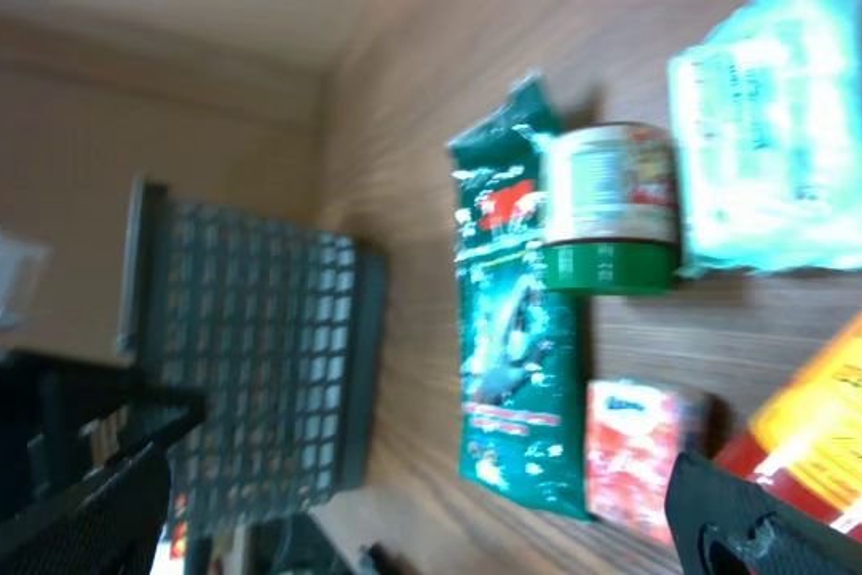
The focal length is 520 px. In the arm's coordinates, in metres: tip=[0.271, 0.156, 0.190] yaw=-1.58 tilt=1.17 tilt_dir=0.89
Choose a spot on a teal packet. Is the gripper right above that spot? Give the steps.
Teal packet: at (524, 390)
Spot straight below the gripper: (824, 438)
Gap right in the image ≈ -0.195 m
Gap up in the image ≈ 0.011 m
Image right, in the arm's axes = (cos(yaw), sin(yaw)) = (cos(-1.58), sin(-1.58)) = (-0.009, -1.000)
Image up, in the arm's axes = (-sin(yaw), cos(yaw)) = (1.000, -0.009)
Move = gap right * image right + gap up * image up = -0.195 * (-0.009, -1.000) + 0.011 * (1.000, -0.009) = (0.013, 0.195) m
New position = tip + move = (0.271, 0.156) + (0.013, 0.195) = (0.284, 0.351) m
Length of the move = sqrt(0.013^2 + 0.195^2) = 0.195 m
Lined up (within 0.02 m)? 0.195 >= 0.02, so no
